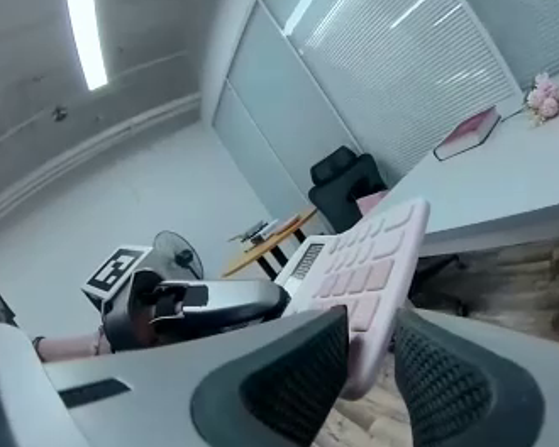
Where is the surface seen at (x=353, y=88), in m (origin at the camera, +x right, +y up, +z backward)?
(0.454, 0.905, -1.520)

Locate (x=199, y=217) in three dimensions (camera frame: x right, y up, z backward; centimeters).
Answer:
(-111.5, 6.8, -371.3)

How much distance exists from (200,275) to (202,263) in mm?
170

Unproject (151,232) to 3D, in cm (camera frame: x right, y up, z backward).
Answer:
(-172.7, -15.3, -356.8)

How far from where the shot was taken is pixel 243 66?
2372mm

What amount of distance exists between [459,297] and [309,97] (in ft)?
5.843

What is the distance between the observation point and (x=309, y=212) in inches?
81.46

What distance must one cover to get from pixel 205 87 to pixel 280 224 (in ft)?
7.457

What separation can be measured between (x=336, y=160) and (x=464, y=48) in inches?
44.85

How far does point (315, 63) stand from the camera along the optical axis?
1.643m

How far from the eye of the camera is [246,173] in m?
3.733

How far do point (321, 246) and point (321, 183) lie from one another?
1.646m

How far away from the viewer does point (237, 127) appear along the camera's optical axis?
317.4 cm

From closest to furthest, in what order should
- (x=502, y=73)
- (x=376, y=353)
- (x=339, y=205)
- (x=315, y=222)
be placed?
(x=376, y=353) → (x=502, y=73) → (x=339, y=205) → (x=315, y=222)

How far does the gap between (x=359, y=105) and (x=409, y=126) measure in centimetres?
39.3

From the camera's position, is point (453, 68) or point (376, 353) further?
point (453, 68)

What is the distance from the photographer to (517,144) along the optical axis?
15.42 inches

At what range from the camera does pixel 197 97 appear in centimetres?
344.9

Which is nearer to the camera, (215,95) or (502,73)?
(502,73)

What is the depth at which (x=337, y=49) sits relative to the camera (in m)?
1.429

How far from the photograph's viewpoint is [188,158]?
12.365ft

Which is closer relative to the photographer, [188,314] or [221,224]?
[188,314]

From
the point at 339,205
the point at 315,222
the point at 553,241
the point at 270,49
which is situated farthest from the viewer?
the point at 315,222
